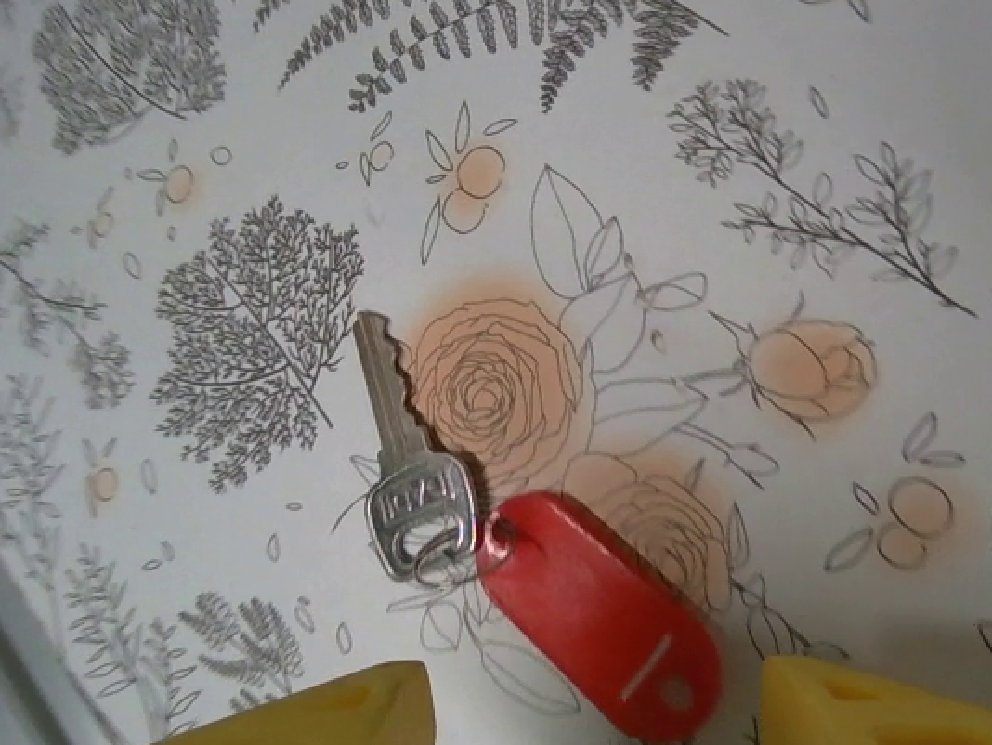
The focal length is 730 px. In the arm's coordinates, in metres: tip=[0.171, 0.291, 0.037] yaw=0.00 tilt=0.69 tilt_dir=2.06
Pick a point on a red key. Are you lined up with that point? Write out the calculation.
Red key: at (558, 573)
Where the gripper would land if lowered vertically: (646, 662)
Offset right in the picture ≈ -0.015 m
Offset up in the picture ≈ 0.014 m
Picture right, in the arm's axes = (cos(yaw), sin(yaw)) = (cos(0.00), sin(0.00)) = (1.000, 0.000)
Picture up, in the arm's axes = (-sin(yaw), cos(yaw)) = (0.000, 1.000)
Move = offset right × picture right + offset up × picture up = -0.015 × (1.000, 0.000) + 0.014 × (0.000, 1.000) = (-0.015, 0.014) m
New position = tip + move = (0.171, 0.291) + (-0.015, 0.014) = (0.156, 0.305) m
Distance to move = √((-0.015)² + 0.014²) = 0.021 m
Lined up (within 0.02 m)? 0.021 ≥ 0.02, so no
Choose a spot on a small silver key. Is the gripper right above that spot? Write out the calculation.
Small silver key: at (422, 489)
Where the gripper would land if lowered vertically: (646, 662)
Offset right in the picture ≈ -0.041 m
Offset up in the picture ≈ 0.028 m
Picture right, in the arm's axes = (cos(yaw), sin(yaw)) = (cos(0.00), sin(0.00)) = (1.000, 0.000)
Picture up, in the arm's axes = (-sin(yaw), cos(yaw)) = (0.000, 1.000)
Move = offset right × picture right + offset up × picture up = -0.041 × (1.000, 0.000) + 0.028 × (0.000, 1.000) = (-0.041, 0.028) m
New position = tip + move = (0.171, 0.291) + (-0.041, 0.028) = (0.130, 0.319) m
Distance to move = √((-0.041)² + 0.028²) = 0.050 m
Lined up (within 0.02 m)? 0.050 ≥ 0.02, so no
